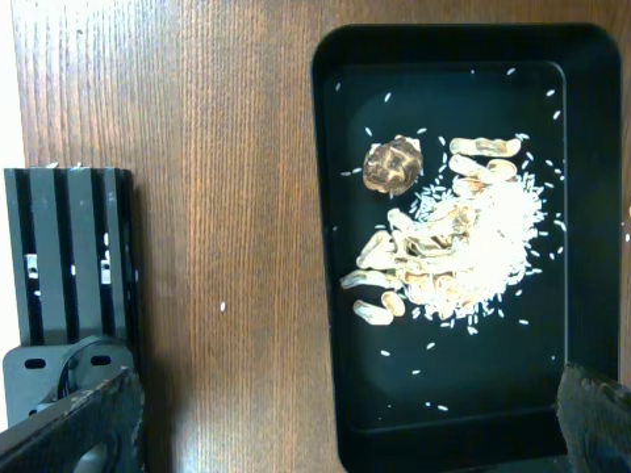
Comparing the point at (590, 41) and the point at (417, 443), the more distant object is the point at (417, 443).
From where the picture was taken, the point at (404, 313) is about 11.3 inches away.
The estimated depth of the point at (232, 315) from the camera is 11.2 inches.
The camera sees the point at (304, 157) at a depth of 10.9 inches.
